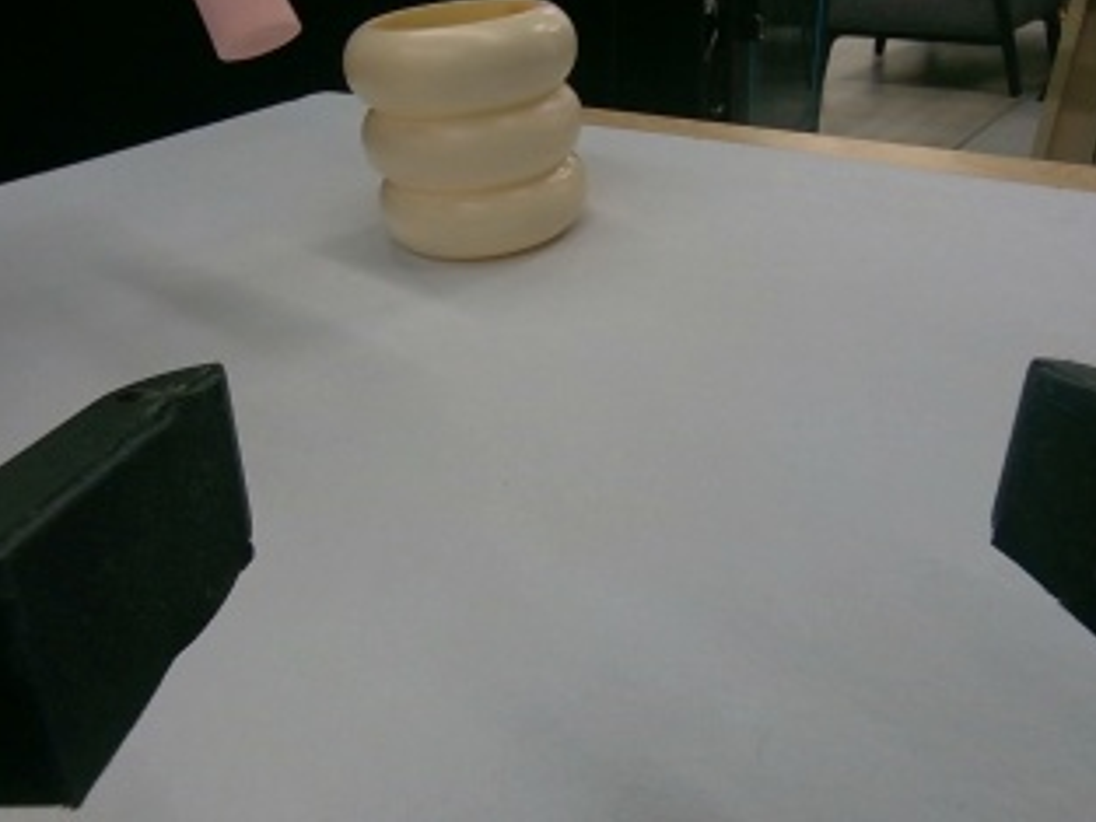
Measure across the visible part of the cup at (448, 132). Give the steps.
Real span ≈ 9.7 cm
Endpoints: (364, 143), (580, 116)
Apparent span = √((580 - 364)² + (143 - 116)²) = 218 px
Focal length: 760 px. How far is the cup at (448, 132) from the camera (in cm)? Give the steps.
Depth = focal length · real span / apparent span = 760 · 9.7 / 218 = 33.8 cm
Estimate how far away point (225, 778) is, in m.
0.155
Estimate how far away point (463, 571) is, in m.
0.196
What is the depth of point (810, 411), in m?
0.237
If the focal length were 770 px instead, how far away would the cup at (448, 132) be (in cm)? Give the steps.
Depth = focal length · real span / apparent span = 770 · 9.7 / 218 = 34.3 cm
